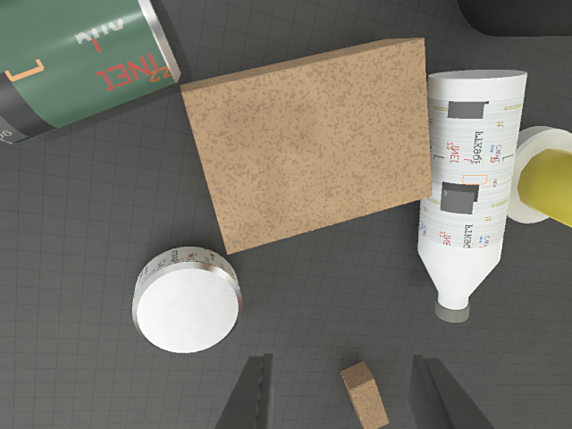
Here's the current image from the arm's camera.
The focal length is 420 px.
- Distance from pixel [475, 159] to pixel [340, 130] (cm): 11
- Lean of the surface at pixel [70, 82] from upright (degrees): 64
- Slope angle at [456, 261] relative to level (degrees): 37
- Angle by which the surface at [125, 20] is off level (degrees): 4
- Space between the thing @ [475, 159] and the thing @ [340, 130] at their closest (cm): 1
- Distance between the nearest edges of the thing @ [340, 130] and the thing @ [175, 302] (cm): 2
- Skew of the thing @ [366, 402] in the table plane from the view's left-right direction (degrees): 71
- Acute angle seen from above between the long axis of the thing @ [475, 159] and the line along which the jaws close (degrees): 87
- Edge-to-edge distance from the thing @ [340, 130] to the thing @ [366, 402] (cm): 19
